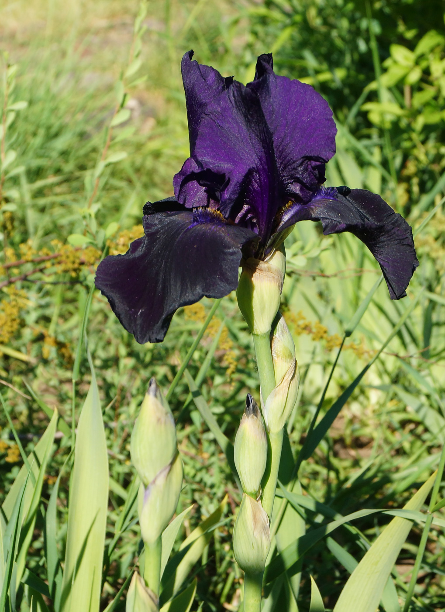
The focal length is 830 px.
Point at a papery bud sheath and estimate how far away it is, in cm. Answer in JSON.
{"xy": [152, 436], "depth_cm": 32.5}
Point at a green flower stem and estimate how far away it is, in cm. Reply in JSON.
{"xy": [272, 436], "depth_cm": 37.4}
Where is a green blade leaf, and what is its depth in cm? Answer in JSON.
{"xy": [34, 502], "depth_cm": 41.7}
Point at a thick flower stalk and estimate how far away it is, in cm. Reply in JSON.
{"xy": [156, 477], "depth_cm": 33.5}
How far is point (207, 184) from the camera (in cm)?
38.5
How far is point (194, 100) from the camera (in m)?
0.380
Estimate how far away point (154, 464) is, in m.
0.331
